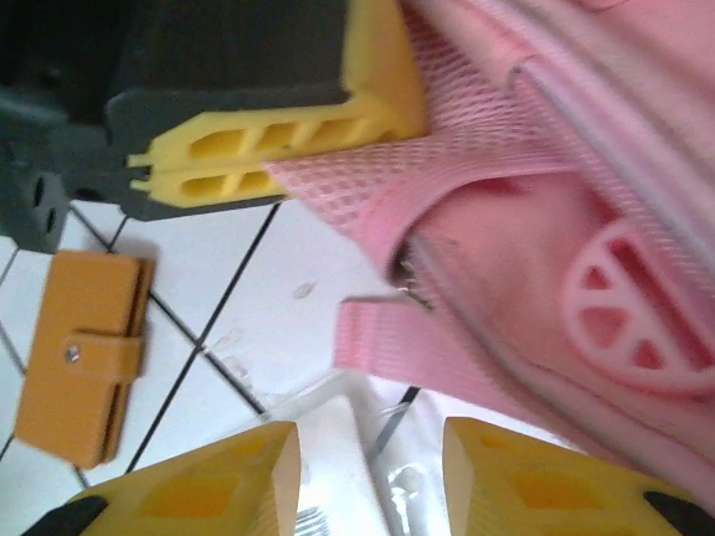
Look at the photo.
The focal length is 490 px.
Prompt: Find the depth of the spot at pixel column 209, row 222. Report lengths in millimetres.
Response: About 242 millimetres

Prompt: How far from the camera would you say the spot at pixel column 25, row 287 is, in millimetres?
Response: About 324 millimetres

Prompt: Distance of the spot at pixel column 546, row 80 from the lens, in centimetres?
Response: About 9.2 centimetres

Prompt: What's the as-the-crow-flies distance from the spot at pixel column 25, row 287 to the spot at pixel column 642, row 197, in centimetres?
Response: About 36.2 centimetres

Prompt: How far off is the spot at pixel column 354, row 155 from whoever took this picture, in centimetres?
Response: About 9.8 centimetres

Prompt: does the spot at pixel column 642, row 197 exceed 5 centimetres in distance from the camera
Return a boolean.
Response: True

